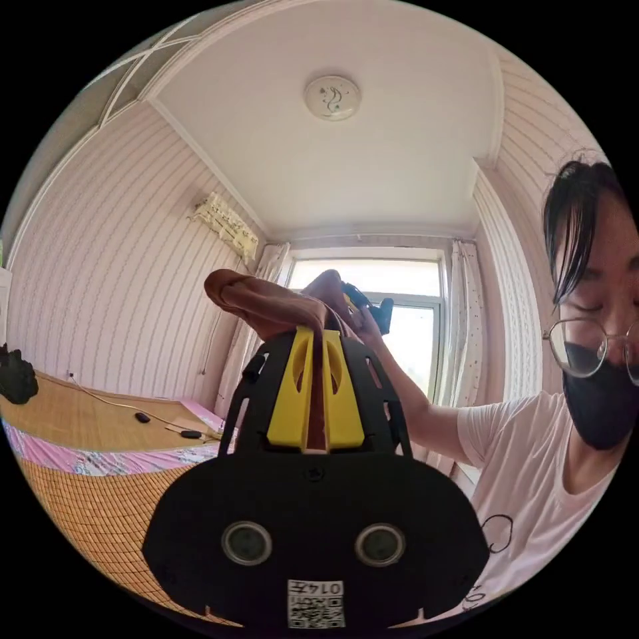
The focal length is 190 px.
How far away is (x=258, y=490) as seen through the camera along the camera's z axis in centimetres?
3.9
